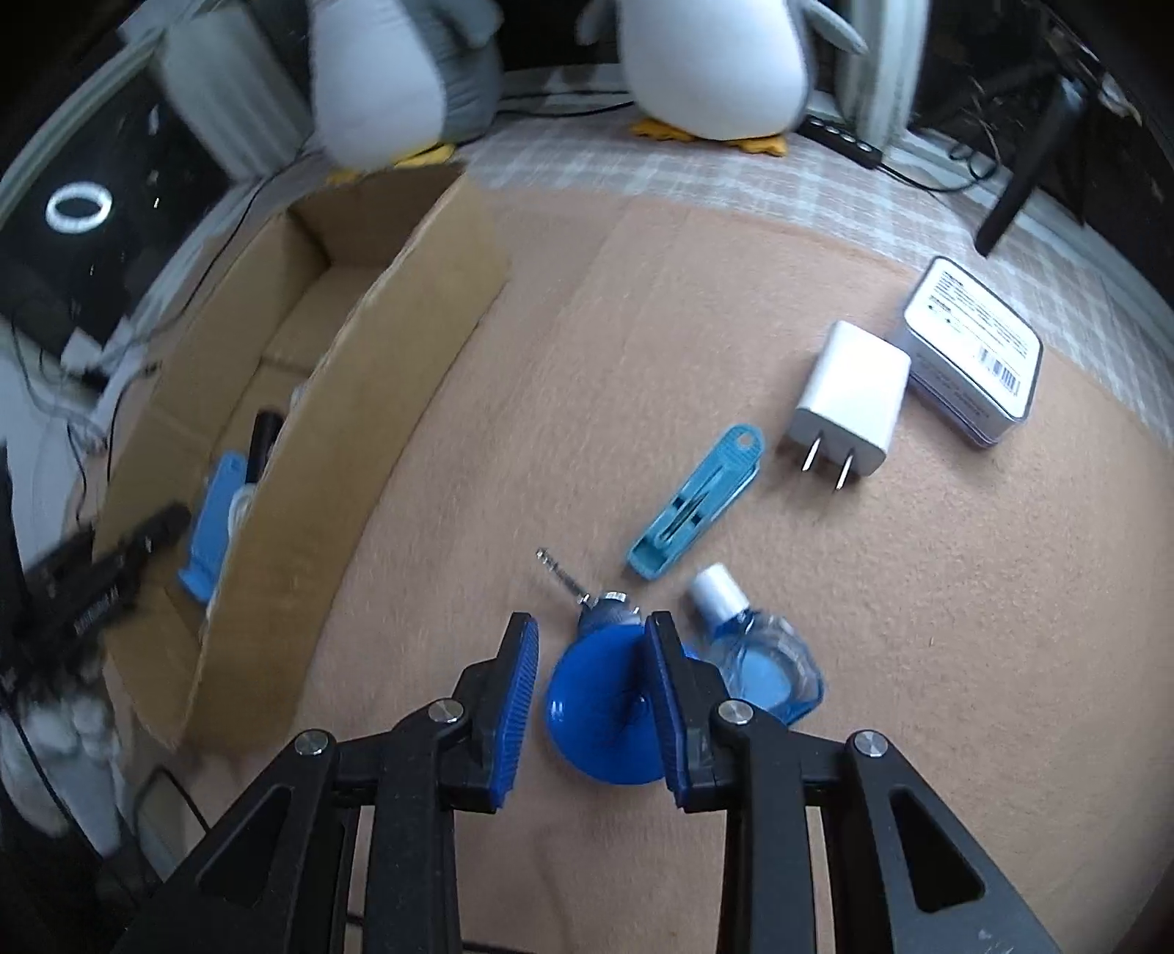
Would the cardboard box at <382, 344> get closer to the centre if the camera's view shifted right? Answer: No.
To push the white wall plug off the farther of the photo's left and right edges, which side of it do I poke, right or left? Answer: Right.
